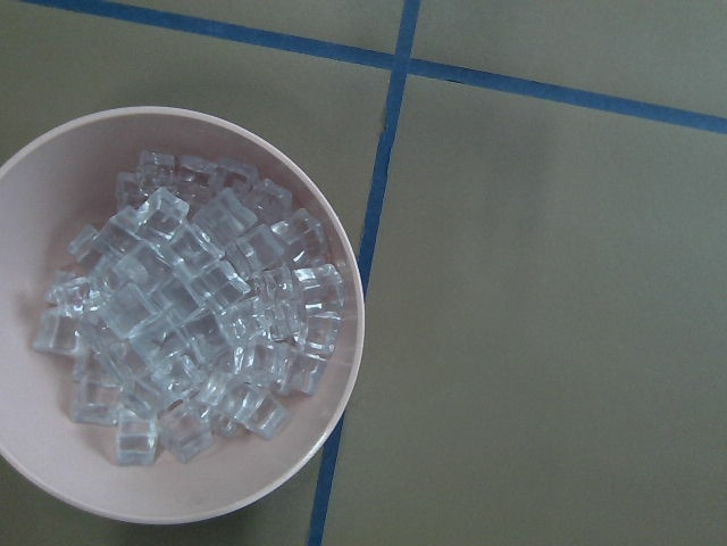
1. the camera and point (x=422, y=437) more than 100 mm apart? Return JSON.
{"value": true}
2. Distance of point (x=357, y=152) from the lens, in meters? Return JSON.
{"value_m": 0.342}
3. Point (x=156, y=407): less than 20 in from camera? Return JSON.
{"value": true}
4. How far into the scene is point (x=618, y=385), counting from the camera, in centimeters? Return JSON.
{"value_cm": 35.5}
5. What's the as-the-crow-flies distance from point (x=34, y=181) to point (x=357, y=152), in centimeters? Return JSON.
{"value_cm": 18.2}
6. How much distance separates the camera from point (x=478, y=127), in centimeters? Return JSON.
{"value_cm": 34.2}
